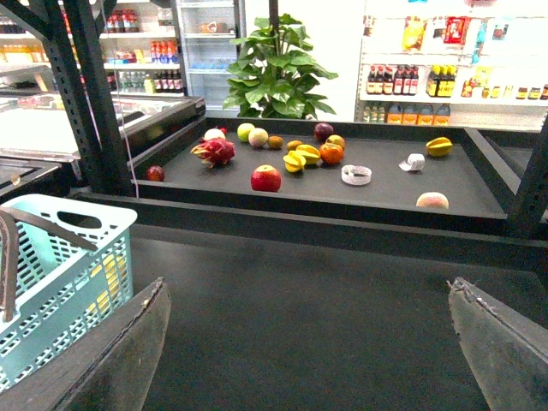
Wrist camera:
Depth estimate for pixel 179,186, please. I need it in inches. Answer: 38.1 inches
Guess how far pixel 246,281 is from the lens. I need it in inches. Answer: 28.2 inches
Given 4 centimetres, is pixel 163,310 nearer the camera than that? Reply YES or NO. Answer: NO
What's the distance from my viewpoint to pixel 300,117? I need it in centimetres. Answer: 217.2 centimetres
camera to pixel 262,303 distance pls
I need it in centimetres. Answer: 66.3 centimetres
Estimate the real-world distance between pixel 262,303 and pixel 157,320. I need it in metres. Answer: 0.595 metres
